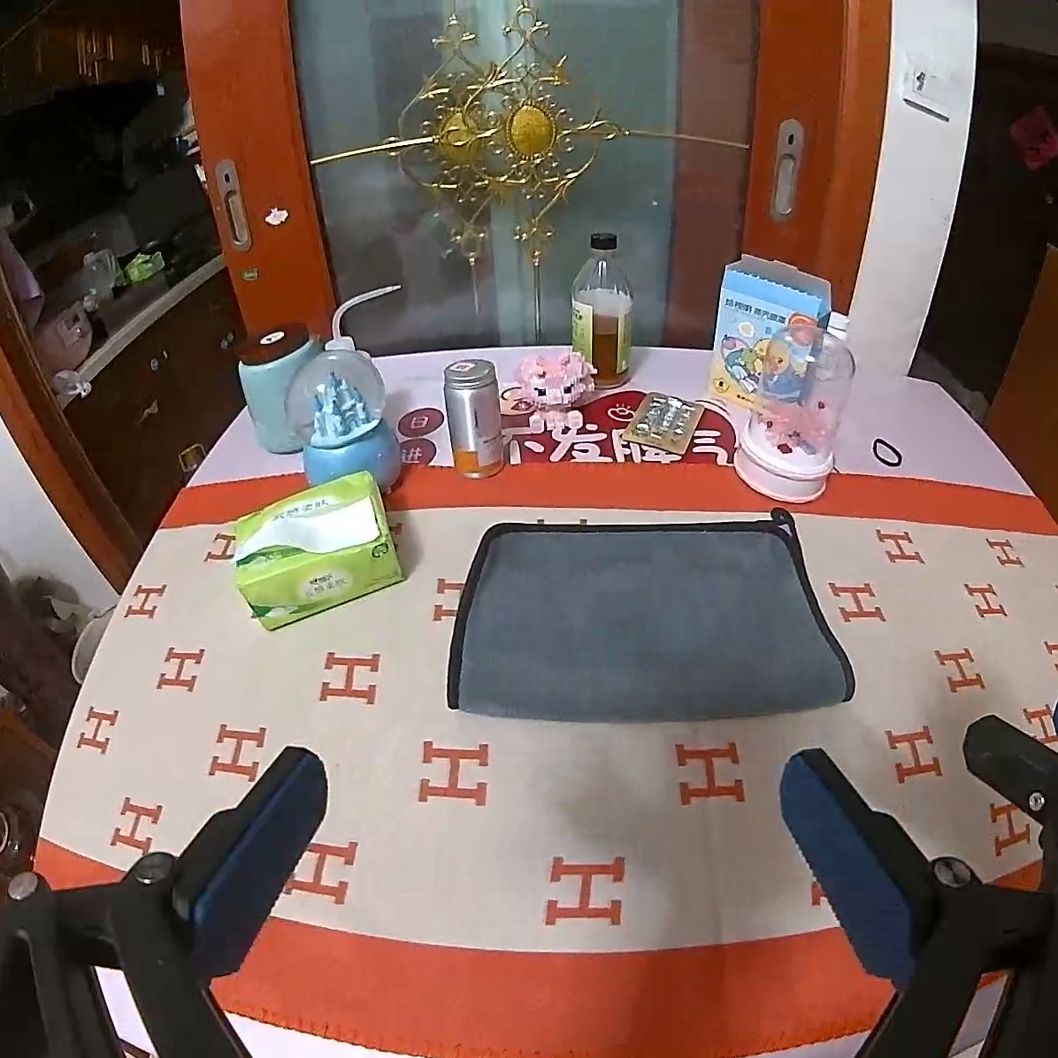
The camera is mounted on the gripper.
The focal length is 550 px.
1. If I'm facing the camera, should I look to my right or left of the bottle at (602, 297) to find the green tissue pack?
right
2. If the green tissue pack were moved to the other side of the bottle at (602, 297), which way would it travel in the picture, left or right?
right
3. If the photo were a map with north at the top, would the green tissue pack be south of the bottle at (602, 297)?
yes
